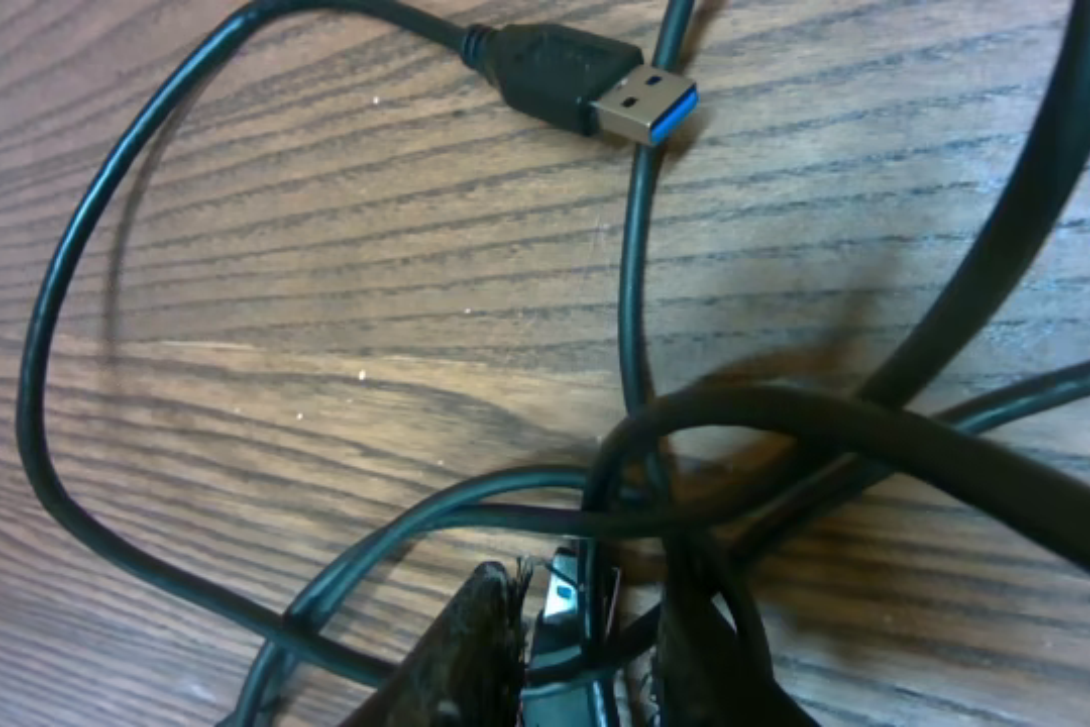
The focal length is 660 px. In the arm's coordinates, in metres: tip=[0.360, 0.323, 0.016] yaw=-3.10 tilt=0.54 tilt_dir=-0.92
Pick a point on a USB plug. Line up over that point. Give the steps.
USB plug: at (570, 73)
Where the gripper would land: (640, 556)
Offset right in the picture ≈ -0.011 m
Offset up in the picture ≈ 0.084 m
Picture right, in the arm's axes = (cos(yaw), sin(yaw)) = (cos(-3.10), sin(-3.10)) = (-0.999, -0.042)
Picture up, in the arm's axes = (-sin(yaw), cos(yaw)) = (0.042, -0.999)
Move = offset right × picture right + offset up × picture up = -0.011 × (-0.999, -0.042) + 0.084 × (0.042, -0.999) = (0.015, -0.083) m
Target = tip + move = (0.360, 0.323) + (0.015, -0.083) = (0.375, 0.240) m
Distance to move = √(0.015² + (-0.083)²) = 0.084 m
Lined up already (within 0.02 m)? 0.084 ≥ 0.02, so no
